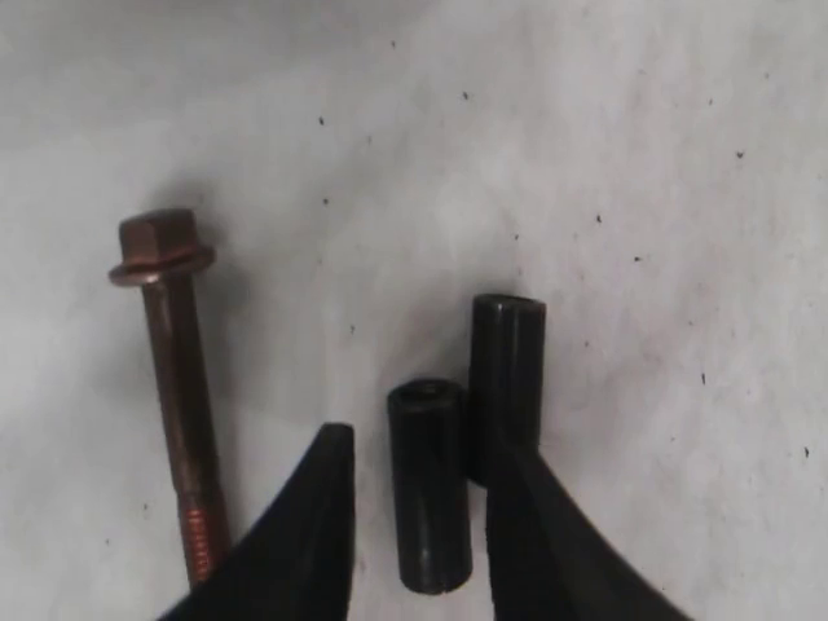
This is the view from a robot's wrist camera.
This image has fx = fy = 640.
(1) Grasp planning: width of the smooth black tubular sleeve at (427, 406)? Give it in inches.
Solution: 0.6
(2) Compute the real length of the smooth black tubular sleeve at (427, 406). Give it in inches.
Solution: 1.8
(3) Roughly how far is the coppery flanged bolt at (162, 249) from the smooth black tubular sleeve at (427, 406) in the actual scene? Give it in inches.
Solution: 2.3
